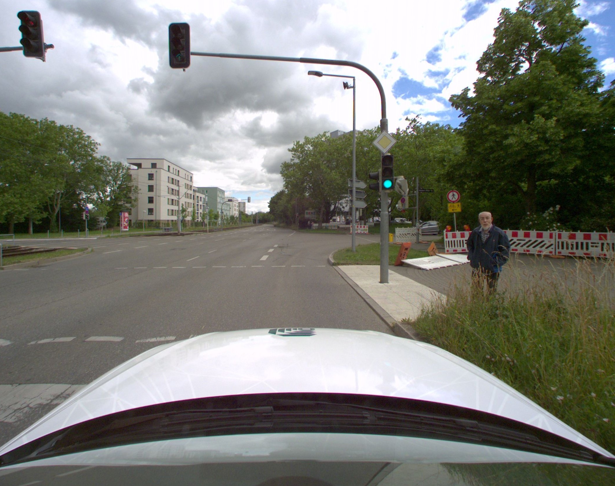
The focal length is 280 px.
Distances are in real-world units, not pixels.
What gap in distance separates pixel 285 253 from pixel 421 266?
250 inches

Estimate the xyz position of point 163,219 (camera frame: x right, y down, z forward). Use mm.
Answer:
(-36966, -5839, 69647)

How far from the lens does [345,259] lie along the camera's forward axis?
10.7 metres

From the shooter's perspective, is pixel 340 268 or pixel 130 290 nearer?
pixel 130 290

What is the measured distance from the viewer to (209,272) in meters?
8.74

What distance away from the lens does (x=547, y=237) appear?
1242 centimetres

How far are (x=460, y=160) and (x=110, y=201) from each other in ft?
208

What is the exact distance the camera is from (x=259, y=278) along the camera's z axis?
7.92 m

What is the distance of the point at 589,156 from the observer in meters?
12.2

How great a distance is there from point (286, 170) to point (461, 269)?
40.6 meters

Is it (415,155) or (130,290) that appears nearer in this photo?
(130,290)

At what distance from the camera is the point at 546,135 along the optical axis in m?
11.6

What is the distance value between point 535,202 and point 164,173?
7463 centimetres

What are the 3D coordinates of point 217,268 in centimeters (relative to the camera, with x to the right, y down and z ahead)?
(-311, 84, 958)

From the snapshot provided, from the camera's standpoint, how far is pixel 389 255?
11.7 m

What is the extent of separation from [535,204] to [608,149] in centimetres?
348

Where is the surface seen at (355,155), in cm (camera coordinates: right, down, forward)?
(218, -400, 1304)

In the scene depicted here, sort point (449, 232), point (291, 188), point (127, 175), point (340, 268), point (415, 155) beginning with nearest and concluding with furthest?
point (340, 268), point (449, 232), point (415, 155), point (291, 188), point (127, 175)

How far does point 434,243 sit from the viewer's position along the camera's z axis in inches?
429

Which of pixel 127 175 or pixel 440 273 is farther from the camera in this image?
pixel 127 175

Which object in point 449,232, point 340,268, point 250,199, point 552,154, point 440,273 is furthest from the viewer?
point 250,199

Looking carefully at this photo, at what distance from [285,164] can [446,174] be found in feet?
99.8

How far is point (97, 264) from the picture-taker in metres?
10.8
